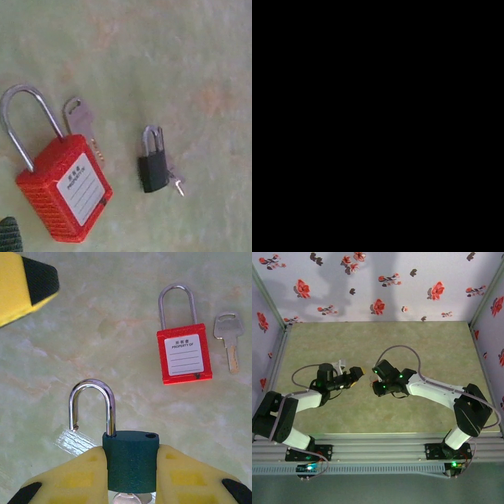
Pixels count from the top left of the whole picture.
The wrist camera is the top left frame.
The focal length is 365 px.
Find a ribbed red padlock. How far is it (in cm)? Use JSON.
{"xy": [63, 187], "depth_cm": 18.5}
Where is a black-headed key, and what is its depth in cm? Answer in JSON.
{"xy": [154, 171], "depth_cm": 28.5}
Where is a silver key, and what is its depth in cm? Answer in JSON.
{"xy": [79, 117], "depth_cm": 23.0}
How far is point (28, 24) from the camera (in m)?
0.203
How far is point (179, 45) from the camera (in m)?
0.385
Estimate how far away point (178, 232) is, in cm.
33.4
